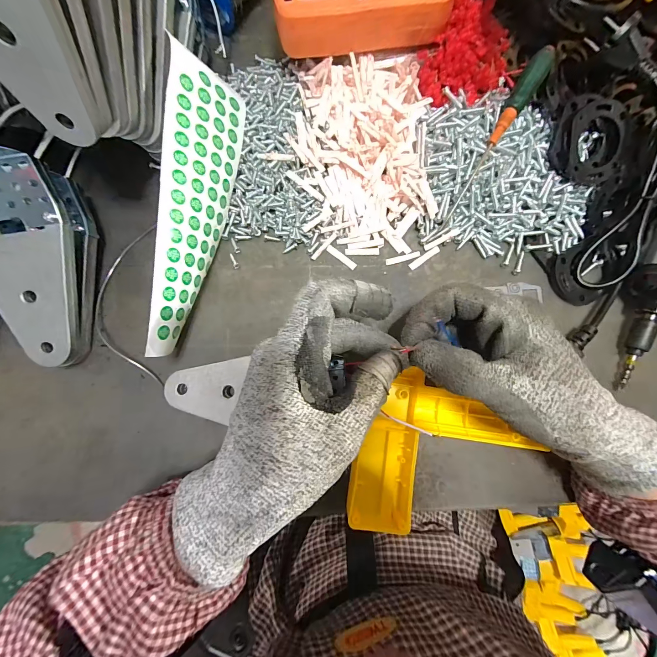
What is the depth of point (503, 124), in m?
0.228
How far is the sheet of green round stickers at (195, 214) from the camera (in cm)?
21.4
